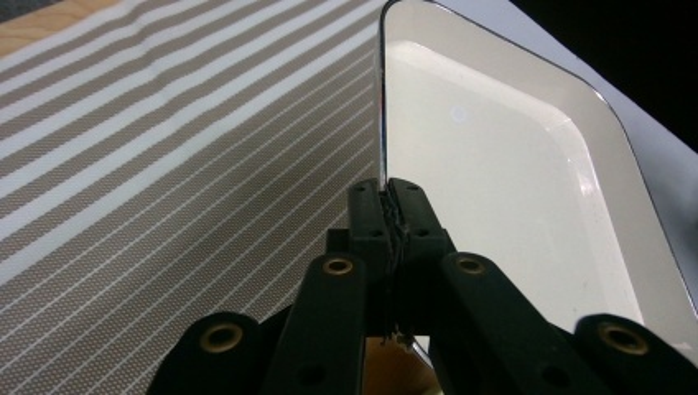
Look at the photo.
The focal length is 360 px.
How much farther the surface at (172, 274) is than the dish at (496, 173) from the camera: 39 mm.
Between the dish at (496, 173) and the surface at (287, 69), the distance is 194 mm.
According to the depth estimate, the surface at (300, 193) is 250 mm from the camera.
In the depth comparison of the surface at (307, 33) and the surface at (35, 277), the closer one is the surface at (35, 277).
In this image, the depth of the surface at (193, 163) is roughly 239 mm.
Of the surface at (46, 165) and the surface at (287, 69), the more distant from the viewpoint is the surface at (287, 69).
